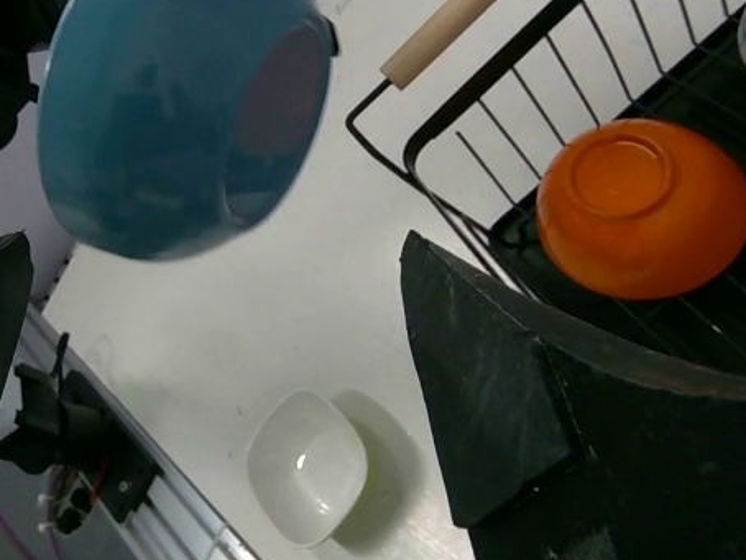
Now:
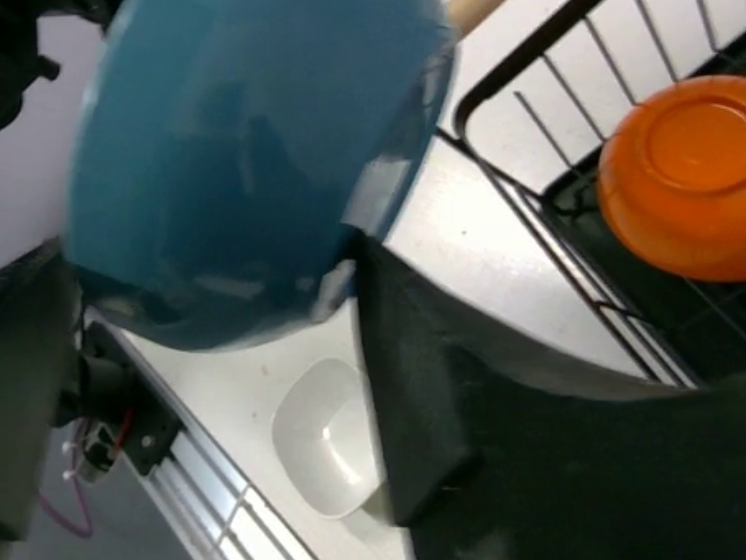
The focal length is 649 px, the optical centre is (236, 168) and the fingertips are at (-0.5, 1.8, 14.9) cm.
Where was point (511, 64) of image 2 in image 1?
[451, 108]
